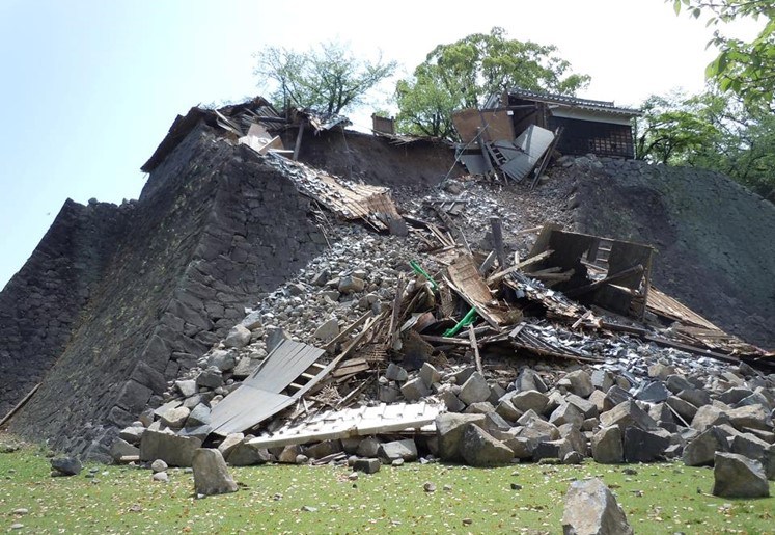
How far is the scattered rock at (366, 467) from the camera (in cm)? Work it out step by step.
Edges: (352, 466), (381, 465)
Real size ≈ 39.1 cm
Apparent size = √((381 - 352)² + (466 - 465)²) = 29 px
Focal length ≈ 730 px
Distance = focal length × real size / apparent size = 730 × 39.1 / 29 = 984.2 cm
